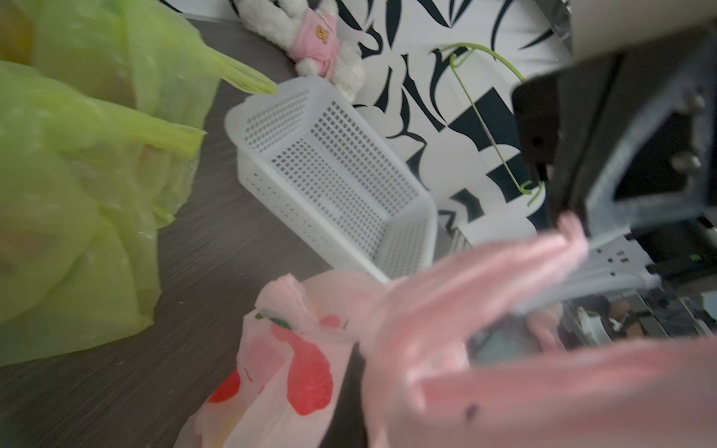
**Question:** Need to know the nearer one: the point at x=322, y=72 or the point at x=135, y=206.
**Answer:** the point at x=135, y=206

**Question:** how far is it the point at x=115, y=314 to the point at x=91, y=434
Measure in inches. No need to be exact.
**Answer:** about 4 inches

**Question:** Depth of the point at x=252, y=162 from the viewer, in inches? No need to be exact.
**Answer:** about 11 inches

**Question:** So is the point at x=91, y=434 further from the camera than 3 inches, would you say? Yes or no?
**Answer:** yes

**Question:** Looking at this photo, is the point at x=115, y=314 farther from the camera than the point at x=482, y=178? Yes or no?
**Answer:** no

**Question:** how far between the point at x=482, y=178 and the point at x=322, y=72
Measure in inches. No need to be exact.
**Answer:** about 20 inches

